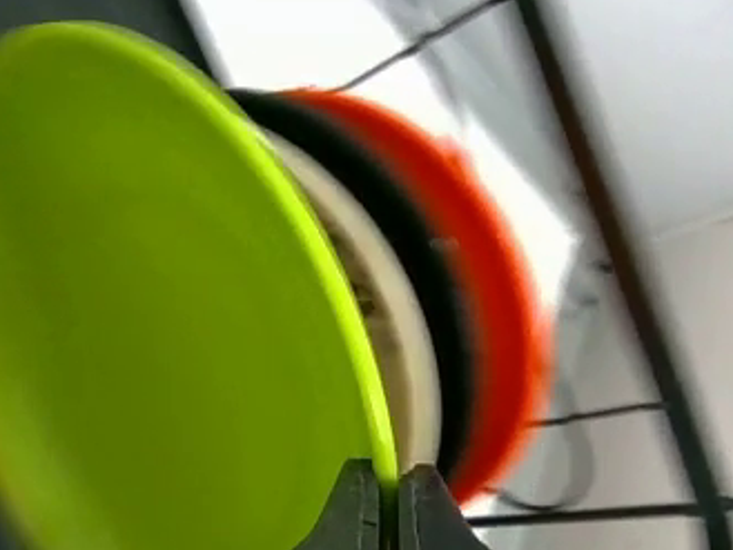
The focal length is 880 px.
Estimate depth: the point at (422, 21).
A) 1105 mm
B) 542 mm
B) 542 mm
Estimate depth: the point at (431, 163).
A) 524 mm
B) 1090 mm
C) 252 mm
C) 252 mm
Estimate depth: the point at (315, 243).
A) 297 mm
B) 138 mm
B) 138 mm
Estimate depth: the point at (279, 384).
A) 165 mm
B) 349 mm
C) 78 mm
A) 165 mm
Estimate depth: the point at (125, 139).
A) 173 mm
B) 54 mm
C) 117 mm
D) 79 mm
A) 173 mm
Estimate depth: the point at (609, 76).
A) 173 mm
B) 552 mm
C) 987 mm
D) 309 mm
B) 552 mm
